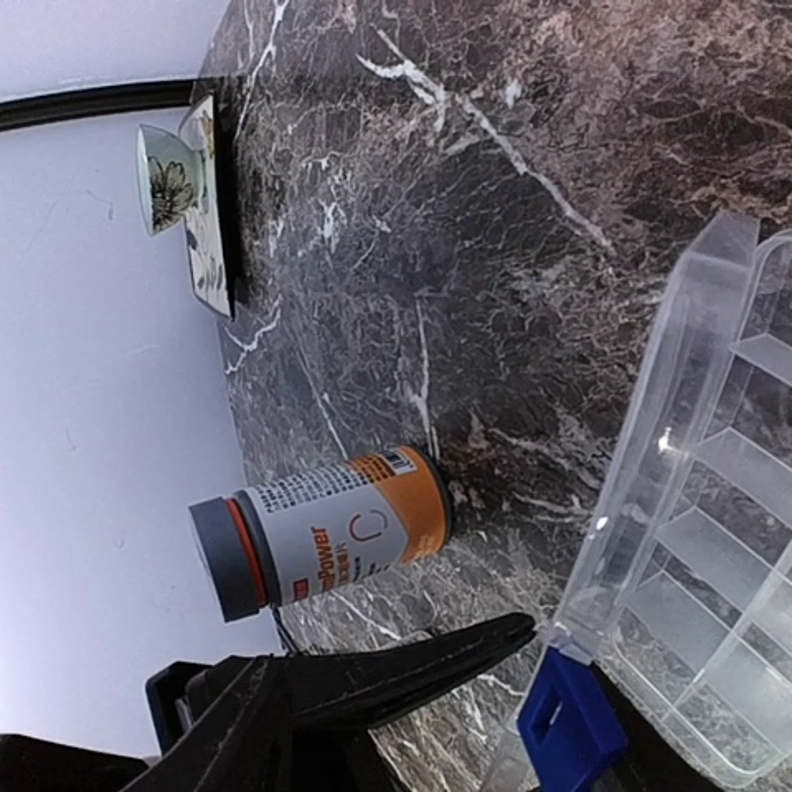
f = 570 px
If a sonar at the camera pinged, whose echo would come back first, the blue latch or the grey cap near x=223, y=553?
the blue latch
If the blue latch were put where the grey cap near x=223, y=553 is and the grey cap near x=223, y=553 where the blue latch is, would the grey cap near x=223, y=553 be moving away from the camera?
no
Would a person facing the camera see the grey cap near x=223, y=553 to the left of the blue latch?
no
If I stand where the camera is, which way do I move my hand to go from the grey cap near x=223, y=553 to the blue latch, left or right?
right
